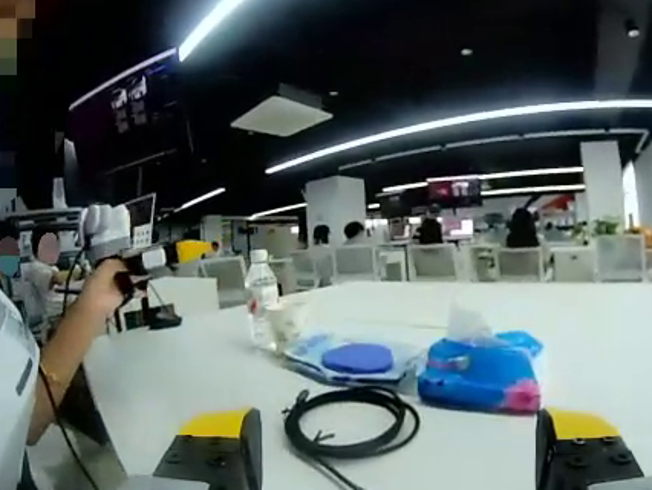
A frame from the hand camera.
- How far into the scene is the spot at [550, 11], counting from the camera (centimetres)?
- approximately 172.6 cm
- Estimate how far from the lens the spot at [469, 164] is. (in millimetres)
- approximately 4803 mm
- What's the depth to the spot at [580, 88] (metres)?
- approximately 2.682 m
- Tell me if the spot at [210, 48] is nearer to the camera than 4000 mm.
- yes
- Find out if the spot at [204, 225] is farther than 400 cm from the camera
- yes
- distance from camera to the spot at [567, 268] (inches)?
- approximately 91.0 in
